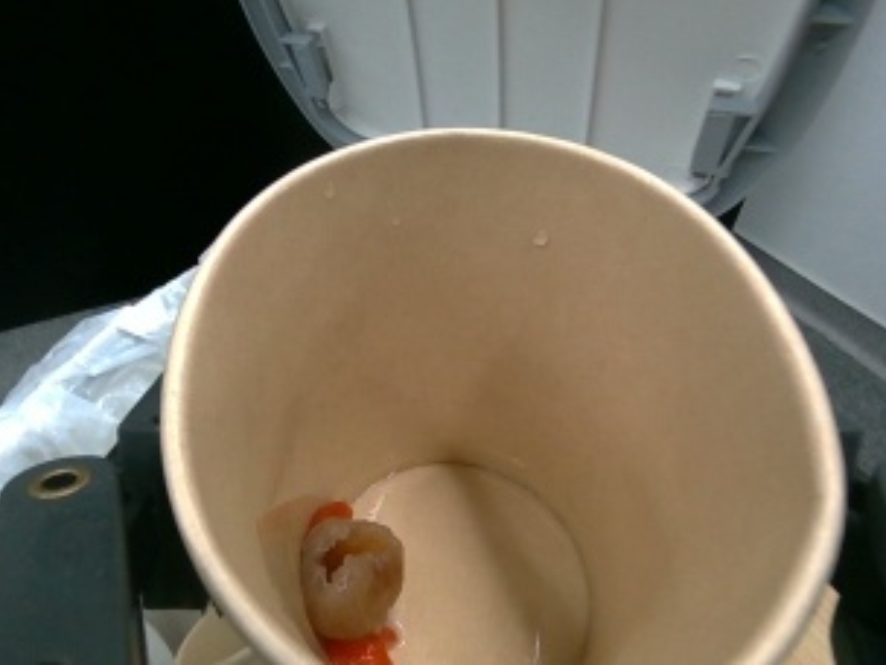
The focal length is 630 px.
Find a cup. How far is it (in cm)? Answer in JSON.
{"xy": [511, 331], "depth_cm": 13.5}
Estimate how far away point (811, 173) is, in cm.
144.5
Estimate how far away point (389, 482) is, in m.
0.171
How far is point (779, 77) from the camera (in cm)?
16.7
